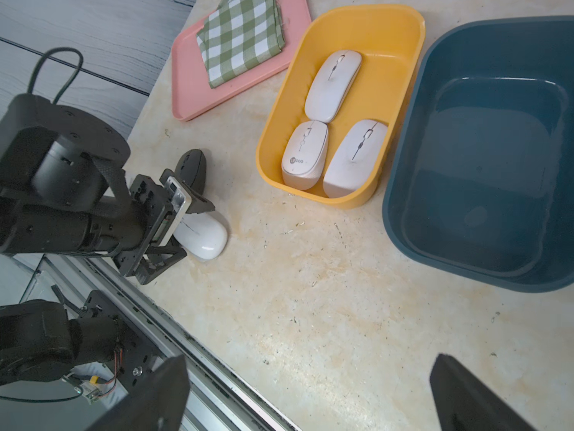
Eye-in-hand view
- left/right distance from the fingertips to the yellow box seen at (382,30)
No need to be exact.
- Right 9 centimeters
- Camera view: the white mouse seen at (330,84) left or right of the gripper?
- Right
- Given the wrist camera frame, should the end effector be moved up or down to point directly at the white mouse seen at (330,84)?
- Up
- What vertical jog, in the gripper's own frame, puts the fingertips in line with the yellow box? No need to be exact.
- Up 14 centimeters
